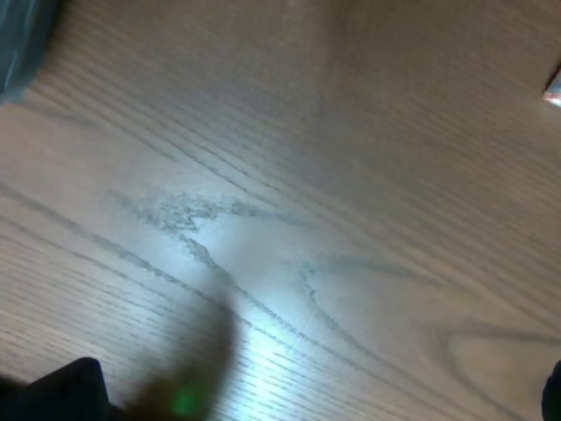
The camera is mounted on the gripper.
Query: Tell me how far into the scene pixel column 27, row 274 sits, measured from the camera. (in millimetres) No need to be exact. Digits only.
Result: 331
Query: For this image, determine the depth of pixel column 236, row 40. (in millimetres) No need to be exact. Digits only.
Result: 282
Query: Estimate the true distance between pixel column 93, row 279 and pixel column 413, row 38. (in millimetres) No need to be exact. Digits only.
Result: 264
Query: What's the range from the camera to pixel column 91, row 34, in millimetres? No need to be exact. Digits only.
Result: 287
Query: From where this photo was taken, how far away is pixel column 413, row 38, in millimetres? No need to be exact. Digits only.
Result: 274
Query: Of the two, pixel column 2, row 36 and pixel column 279, row 170, which is closest to the camera?
Result: pixel column 2, row 36
